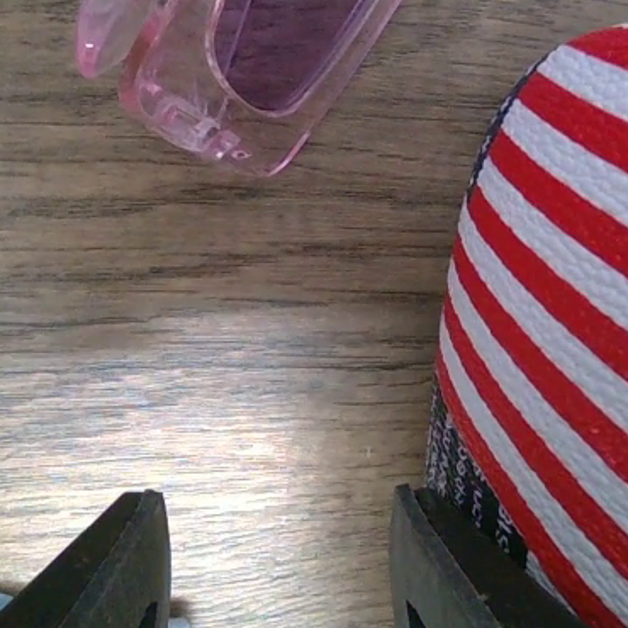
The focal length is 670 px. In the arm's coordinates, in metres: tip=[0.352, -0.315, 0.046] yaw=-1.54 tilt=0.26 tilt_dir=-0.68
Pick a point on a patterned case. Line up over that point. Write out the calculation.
Patterned case: pixel (622, 404)
Spot straight below the gripper: (247, 422)
Error right in the picture ≈ 0.025 m
Error up in the picture ≈ 0.032 m
Picture right, in the arm's axes = (cos(yaw), sin(yaw)) = (cos(-1.54), sin(-1.54)) = (0.031, -1.000)
Picture up, in the arm's axes = (-sin(yaw), cos(yaw)) = (1.000, 0.031)
Move = error right × picture right + error up × picture up = 0.025 × (0.031, -1.000) + 0.032 × (1.000, 0.031) = (0.033, -0.024) m
Target = tip + move = (0.352, -0.315) + (0.033, -0.024) = (0.385, -0.339) m
Length of the move = √(0.033² + (-0.024)²) = 0.041 m
Lined up to begin with (within 0.02 m)? 0.041 ≥ 0.02, so no
